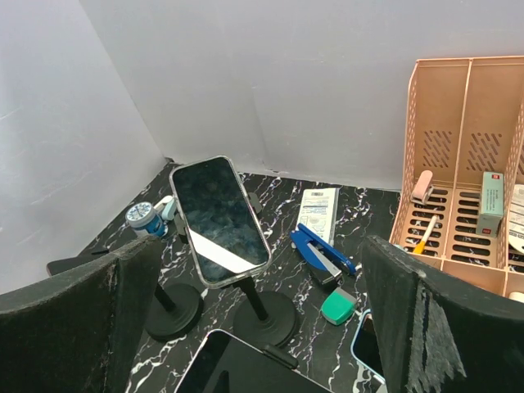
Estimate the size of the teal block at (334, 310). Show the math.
Actual size ~ 5.6 cm
Edge pixels: (326, 319), (350, 295)
Size in pixels = sqrt((350 - 326)**2 + (319 - 295)**2) = 34 px
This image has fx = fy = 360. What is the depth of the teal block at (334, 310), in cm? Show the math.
Depth = focal length * actual size / size in pixels = 360 * 5.6 / 34 = 59.3 cm
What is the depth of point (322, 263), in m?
0.635
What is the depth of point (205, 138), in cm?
95.4
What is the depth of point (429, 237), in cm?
64.5
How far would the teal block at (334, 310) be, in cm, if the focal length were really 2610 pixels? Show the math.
Depth = focal length * actual size / size in pixels = 2610 * 5.6 / 34 = 429.9 cm
